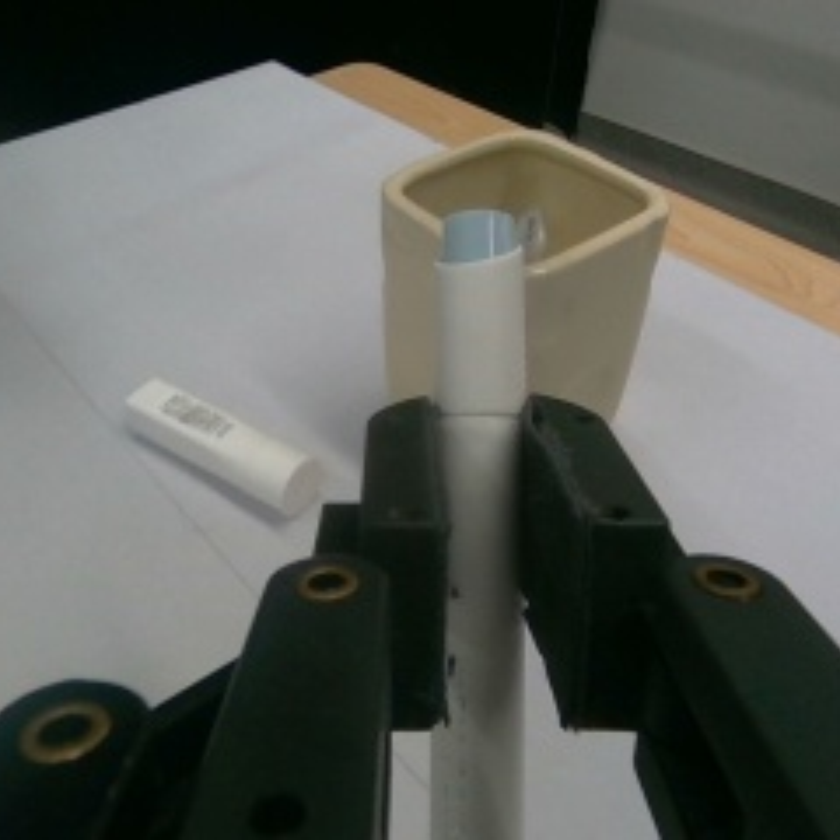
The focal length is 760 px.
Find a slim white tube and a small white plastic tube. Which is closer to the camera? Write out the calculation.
Slim white tube: at (481, 267), depth ≈ 9.1 cm
Small white plastic tube: at (173, 418), depth ≈ 30.8 cm
Compare the depths: 9.1 < 30.8
Closer to the camera: slim white tube
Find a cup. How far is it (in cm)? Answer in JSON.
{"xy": [523, 173], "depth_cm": 30.1}
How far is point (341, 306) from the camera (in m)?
0.40
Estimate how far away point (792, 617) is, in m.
0.06
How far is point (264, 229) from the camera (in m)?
0.45
